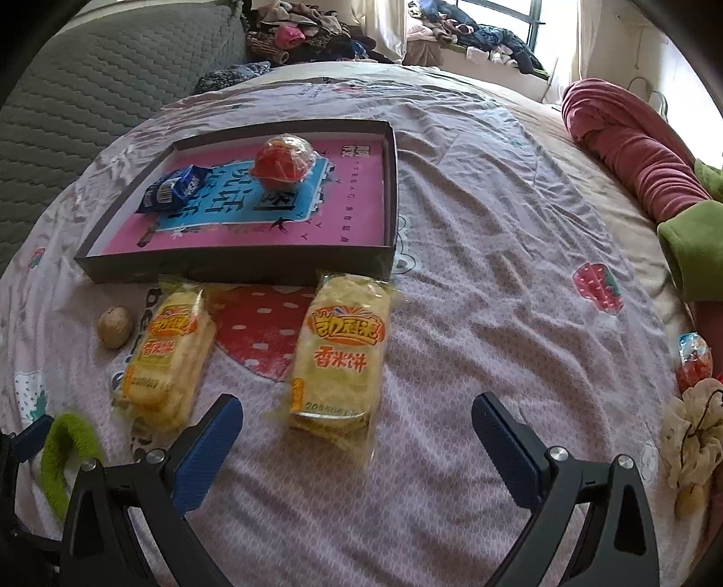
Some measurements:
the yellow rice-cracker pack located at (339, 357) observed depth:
0.12m
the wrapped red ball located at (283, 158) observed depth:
0.18m
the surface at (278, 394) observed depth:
0.13m
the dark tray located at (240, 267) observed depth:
0.16m
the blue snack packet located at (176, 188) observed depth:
0.21m
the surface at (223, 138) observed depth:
0.28m
